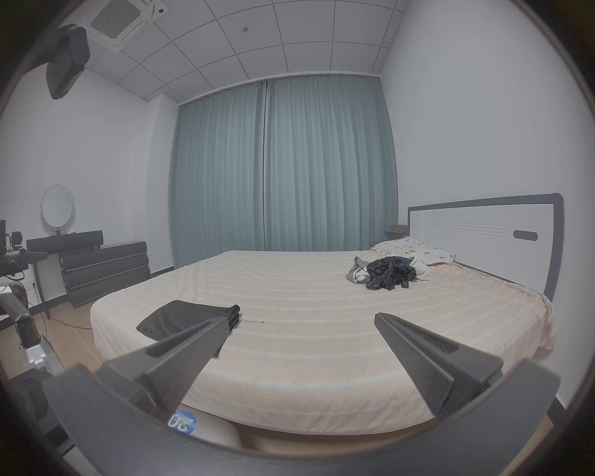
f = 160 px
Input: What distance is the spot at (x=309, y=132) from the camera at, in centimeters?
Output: 182.4
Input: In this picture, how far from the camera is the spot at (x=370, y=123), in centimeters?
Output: 172.1
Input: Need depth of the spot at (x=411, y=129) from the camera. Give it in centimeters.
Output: 129.1
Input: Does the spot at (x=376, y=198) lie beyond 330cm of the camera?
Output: No
